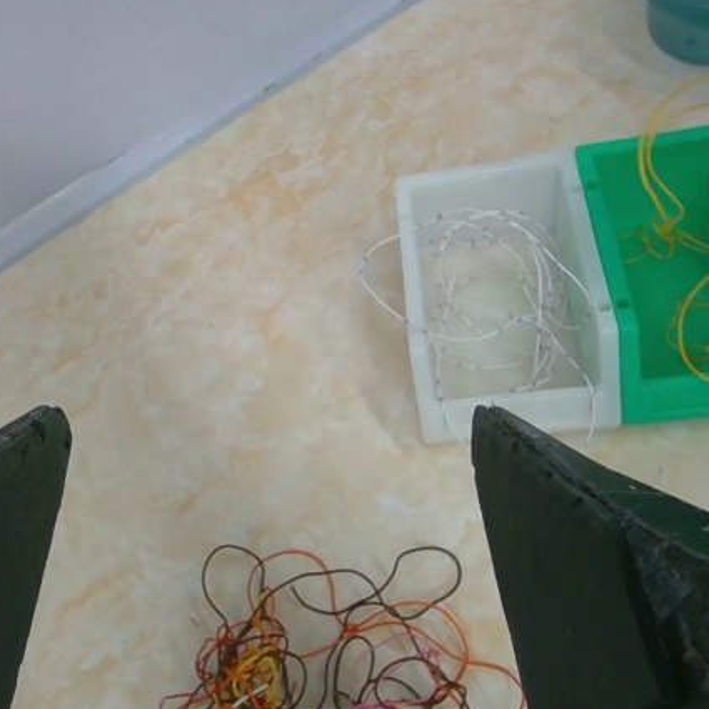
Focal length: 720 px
Q: Is the green plastic bin at pixel [651, 281] positioned on the right or on the left of the white bin at pixel [527, 184], as seen in the image?
A: left
B: right
A: B: right
Q: Does moving the gripper forward 15 cm result in the fingertips passing the white bin at pixel [527, 184]?
A: Yes
B: No
A: B: No
Q: Would advancing the gripper 61 cm along its pointing direction carry the fingertips beyond the point level with the green plastic bin at pixel [651, 281]?
A: No
B: Yes
A: B: Yes
